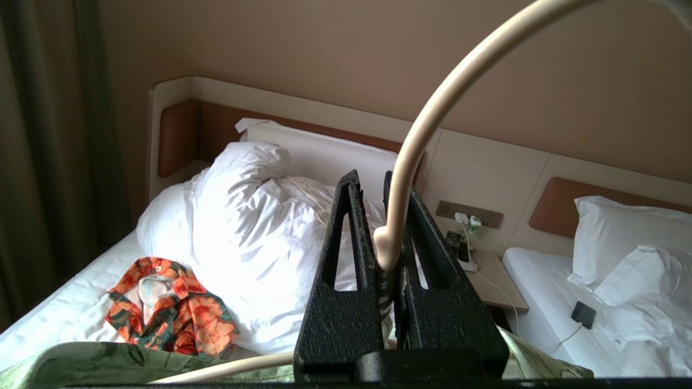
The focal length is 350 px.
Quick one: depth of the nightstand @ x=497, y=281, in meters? 1.671 m, roughly.
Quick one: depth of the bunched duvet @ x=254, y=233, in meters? 0.984 m, roughly.
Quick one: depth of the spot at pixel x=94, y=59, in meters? 1.650 m, roughly.
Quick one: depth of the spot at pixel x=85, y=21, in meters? 1.580 m, roughly.
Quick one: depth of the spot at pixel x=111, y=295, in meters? 1.011 m, roughly.
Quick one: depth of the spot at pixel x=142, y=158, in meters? 1.845 m, roughly.
